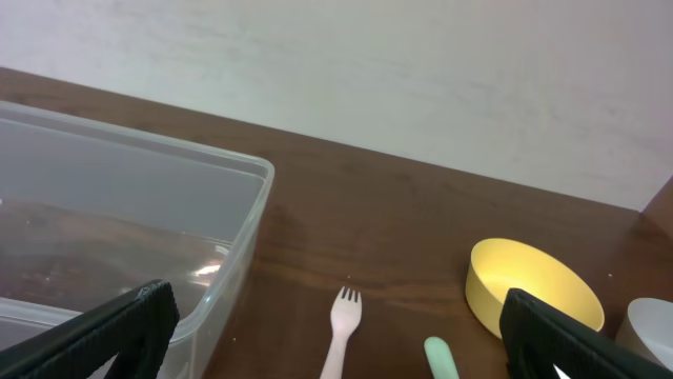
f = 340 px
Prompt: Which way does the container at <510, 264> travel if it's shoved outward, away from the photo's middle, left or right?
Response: right

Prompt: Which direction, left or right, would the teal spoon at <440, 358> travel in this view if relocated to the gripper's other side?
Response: left

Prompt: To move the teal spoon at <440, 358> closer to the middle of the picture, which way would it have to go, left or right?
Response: left

